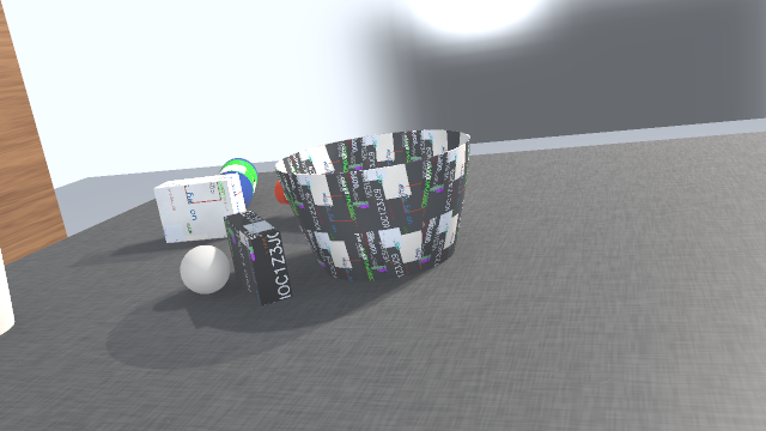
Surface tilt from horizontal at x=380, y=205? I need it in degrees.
77°
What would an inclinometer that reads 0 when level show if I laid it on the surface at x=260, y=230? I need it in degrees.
2°
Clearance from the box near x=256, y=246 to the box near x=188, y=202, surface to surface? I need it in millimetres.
125 millimetres
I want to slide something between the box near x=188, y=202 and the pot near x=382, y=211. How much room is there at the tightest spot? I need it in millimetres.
127 millimetres
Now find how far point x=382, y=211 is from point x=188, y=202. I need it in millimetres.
298 millimetres
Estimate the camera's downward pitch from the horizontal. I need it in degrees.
15°
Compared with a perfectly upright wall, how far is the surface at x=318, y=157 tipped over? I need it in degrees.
10°
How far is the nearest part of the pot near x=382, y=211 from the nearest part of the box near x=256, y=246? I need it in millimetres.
23 millimetres
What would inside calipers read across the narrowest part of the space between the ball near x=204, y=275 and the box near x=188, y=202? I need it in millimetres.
141 millimetres
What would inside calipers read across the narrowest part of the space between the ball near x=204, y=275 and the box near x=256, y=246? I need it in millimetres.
7 millimetres
